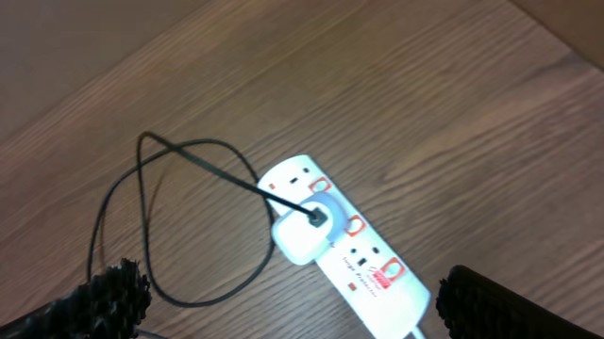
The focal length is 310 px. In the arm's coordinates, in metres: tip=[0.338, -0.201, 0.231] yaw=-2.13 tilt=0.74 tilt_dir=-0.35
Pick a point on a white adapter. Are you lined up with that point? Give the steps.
White adapter: pixel (365, 269)
Where the gripper would land if it went straight down: (340, 267)
Gap right in the image ≈ 0.024 m
Gap up in the image ≈ -0.003 m
Image right, in the arm's axes = (cos(yaw), sin(yaw)) = (cos(-2.13), sin(-2.13)) = (-0.531, -0.848)
Image up, in the arm's axes = (-sin(yaw), cos(yaw)) = (0.848, -0.531)
Move = gap right * image right + gap up * image up = 0.024 * (-0.531, -0.848) + (-0.003) * (0.848, -0.531) = (-0.015, -0.019) m
Target = tip + move = (0.338, -0.201) + (-0.015, -0.019) = (0.323, -0.220) m
Length of the move = sqrt((-0.015)^2 + (-0.019)^2) = 0.024 m
Lined up (within 0.02 m)? 0.024 >= 0.02, so no
